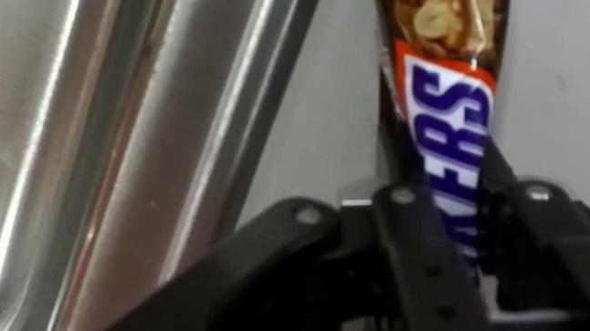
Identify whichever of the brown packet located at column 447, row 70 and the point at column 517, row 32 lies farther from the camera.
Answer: the point at column 517, row 32
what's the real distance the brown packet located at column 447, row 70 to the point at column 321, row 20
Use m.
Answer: Around 0.040 metres, point to point.
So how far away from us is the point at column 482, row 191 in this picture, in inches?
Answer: Its depth is about 5.5 inches.
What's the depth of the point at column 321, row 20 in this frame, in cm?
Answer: It's 16.3 centimetres away.
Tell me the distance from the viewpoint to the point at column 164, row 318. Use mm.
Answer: 98 millimetres, roughly.
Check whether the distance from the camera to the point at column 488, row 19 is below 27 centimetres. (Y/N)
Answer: Y
